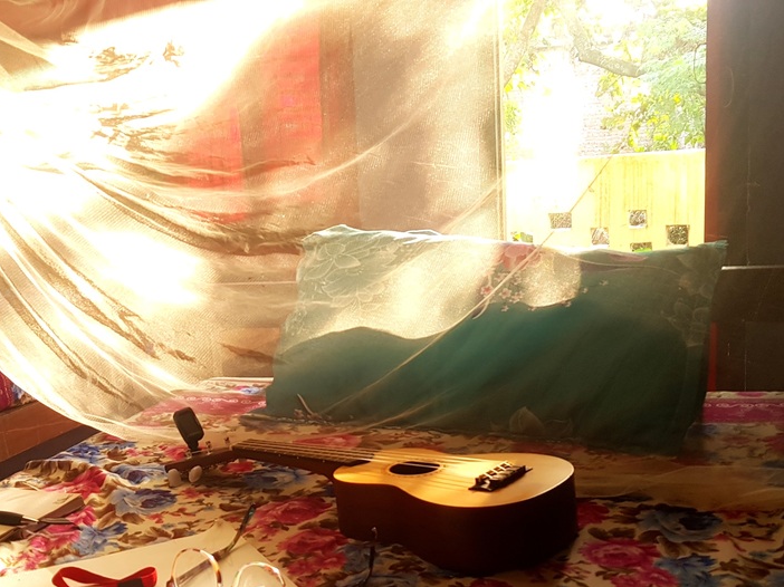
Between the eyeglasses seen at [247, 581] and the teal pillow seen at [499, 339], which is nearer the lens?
the eyeglasses
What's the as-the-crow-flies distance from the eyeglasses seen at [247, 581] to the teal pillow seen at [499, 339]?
0.58 m
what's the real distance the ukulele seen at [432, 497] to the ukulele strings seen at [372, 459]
0.17 m
